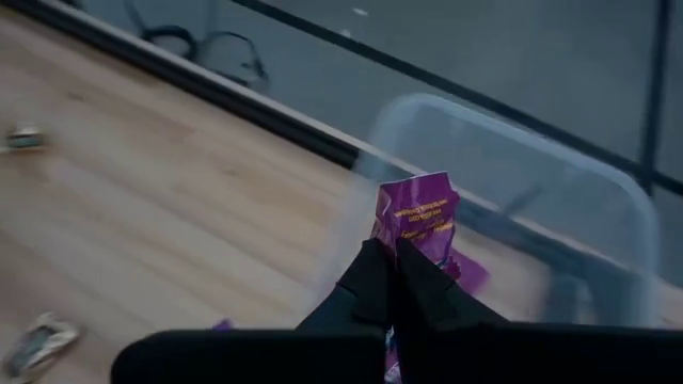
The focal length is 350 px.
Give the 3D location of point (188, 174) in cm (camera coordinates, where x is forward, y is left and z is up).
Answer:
(36.6, 16.5, 2.1)

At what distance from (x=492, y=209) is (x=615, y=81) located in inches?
73.35

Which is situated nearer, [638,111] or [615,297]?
[615,297]

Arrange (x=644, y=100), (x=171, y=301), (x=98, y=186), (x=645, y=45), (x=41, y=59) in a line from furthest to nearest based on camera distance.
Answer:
1. (x=645, y=45)
2. (x=644, y=100)
3. (x=41, y=59)
4. (x=98, y=186)
5. (x=171, y=301)

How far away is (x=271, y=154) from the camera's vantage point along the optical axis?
386 millimetres

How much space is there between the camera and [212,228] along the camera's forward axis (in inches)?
13.54

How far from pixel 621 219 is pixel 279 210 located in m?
0.284

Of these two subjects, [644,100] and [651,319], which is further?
[644,100]

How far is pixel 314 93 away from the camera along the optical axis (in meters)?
1.484

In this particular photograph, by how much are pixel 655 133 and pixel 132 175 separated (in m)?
2.056

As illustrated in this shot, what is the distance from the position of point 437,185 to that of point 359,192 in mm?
257

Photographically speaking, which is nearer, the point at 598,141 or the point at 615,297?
the point at 615,297

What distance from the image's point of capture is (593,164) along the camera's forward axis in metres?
0.237

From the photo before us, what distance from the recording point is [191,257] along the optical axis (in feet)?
1.084

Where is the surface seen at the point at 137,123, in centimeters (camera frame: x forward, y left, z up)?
(38.7, 23.3, 7.9)

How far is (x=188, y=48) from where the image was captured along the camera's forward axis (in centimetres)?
153.0

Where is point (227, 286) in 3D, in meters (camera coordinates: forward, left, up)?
(0.322, 0.109, -0.086)

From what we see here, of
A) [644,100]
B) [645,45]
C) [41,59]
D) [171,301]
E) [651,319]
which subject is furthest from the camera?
[645,45]

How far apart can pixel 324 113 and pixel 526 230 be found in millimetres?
1174

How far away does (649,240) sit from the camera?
0.215 meters

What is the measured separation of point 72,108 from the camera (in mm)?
387

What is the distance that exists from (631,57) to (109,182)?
2.335m

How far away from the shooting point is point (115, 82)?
1.337 feet
